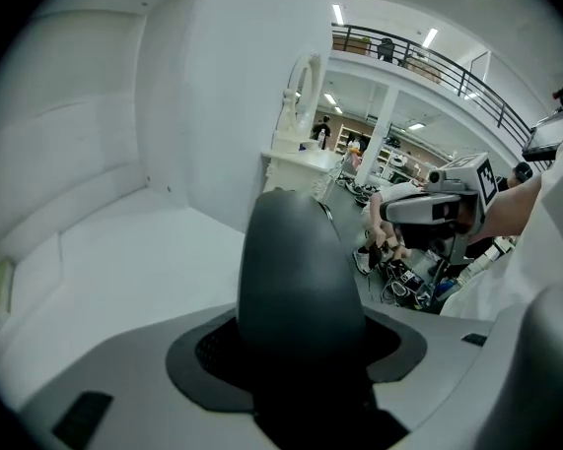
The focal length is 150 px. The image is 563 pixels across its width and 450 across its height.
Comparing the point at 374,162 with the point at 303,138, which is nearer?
the point at 303,138

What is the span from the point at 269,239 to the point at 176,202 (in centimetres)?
33.2

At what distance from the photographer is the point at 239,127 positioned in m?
0.631

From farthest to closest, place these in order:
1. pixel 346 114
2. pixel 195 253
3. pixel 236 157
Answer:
pixel 346 114
pixel 236 157
pixel 195 253

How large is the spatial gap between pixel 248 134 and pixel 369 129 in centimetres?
446.5

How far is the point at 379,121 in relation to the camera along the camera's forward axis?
6.656 ft

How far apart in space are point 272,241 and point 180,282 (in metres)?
0.174

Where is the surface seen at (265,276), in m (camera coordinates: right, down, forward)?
(-0.010, 0.030, 0.085)

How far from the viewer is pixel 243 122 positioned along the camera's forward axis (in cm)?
63.4

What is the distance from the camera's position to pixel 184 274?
19.4cm

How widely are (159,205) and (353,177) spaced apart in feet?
10.720

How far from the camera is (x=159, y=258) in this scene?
0.204 m

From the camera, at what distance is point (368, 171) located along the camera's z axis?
8.293 feet

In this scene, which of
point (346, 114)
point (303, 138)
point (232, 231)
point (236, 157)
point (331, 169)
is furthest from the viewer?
point (346, 114)

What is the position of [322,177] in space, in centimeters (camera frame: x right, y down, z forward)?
(23.7, -27.8, 82.3)

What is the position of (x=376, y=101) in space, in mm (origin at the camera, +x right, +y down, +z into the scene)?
(2295, -3157, 2691)

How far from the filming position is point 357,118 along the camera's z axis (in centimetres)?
344.5

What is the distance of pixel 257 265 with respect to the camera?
0.297ft

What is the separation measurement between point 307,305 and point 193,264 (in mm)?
203

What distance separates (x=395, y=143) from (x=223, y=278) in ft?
10.992

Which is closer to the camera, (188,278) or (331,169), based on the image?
(188,278)

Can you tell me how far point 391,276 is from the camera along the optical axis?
1099 mm

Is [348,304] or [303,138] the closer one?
[348,304]
